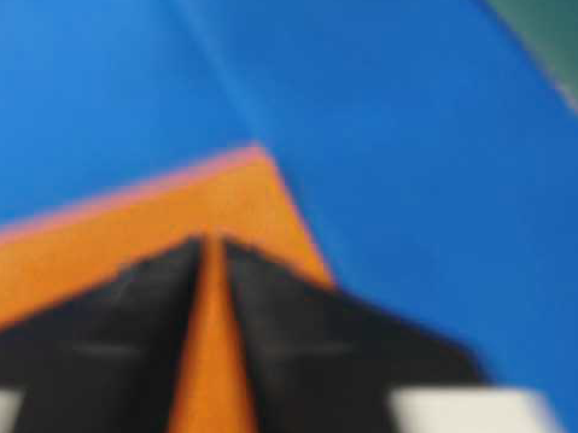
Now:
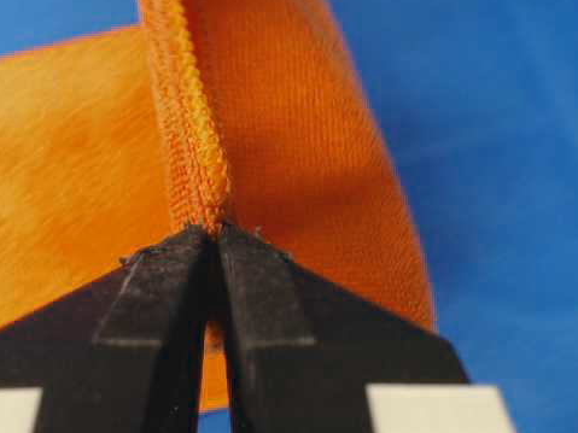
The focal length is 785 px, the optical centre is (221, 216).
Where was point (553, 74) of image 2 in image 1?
[325, 217]
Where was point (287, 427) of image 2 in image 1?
on the gripper
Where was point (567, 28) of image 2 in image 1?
[332, 184]
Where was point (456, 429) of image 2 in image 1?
on the gripper
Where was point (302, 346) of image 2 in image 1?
on the gripper
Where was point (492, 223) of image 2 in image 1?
hidden
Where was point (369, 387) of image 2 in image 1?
on the gripper
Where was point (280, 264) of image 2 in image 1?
on the gripper
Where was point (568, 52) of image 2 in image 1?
[335, 201]
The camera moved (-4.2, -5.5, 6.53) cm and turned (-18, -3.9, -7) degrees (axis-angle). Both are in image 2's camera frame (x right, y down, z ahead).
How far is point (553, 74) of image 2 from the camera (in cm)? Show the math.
In image 1: (325, 217)
Lens distortion: small
With the camera's turn undone = (325, 217) rotated by (18, 3.9, 7) degrees = (401, -22)
Disparity in x = 401 - 553 = -152 px
Pixels from centre = 401 - 221 = 180 px
Depth = (focal length * move right - pixels from centre * move ahead) / disparity = (785 * (-4.2) - 180 * 6.53) / (-152) = (-3297 - 1175.4) / (-152) = -4472.4 / (-152) = 29.4 cm
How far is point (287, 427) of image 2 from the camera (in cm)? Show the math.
In image 1: it moves with the camera, so can't triangulate
Depth ≈ 7.7 cm
